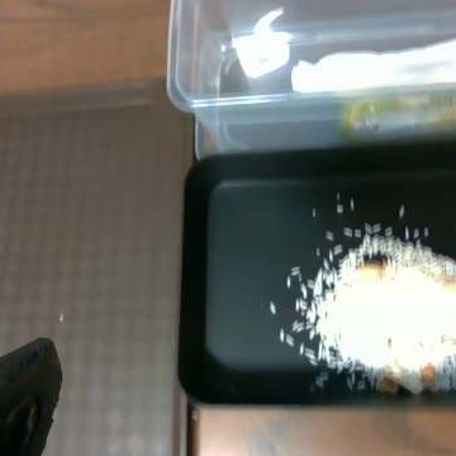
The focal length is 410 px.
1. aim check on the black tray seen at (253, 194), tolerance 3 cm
No.
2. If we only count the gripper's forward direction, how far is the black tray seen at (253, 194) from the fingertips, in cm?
Something like 26 cm.
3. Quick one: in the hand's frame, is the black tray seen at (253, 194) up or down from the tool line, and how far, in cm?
It's 5 cm down in the gripper's frame.
